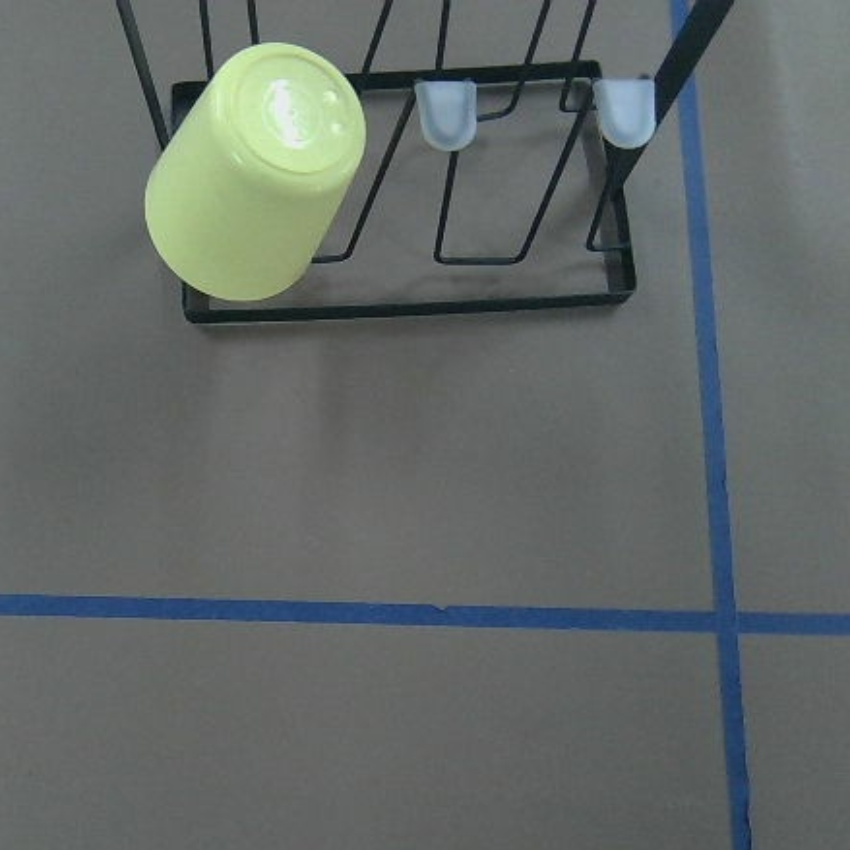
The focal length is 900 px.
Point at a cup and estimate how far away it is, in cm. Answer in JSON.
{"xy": [250, 179], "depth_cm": 30.3}
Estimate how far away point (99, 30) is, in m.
0.498
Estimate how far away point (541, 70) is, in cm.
48.0
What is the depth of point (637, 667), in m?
0.423
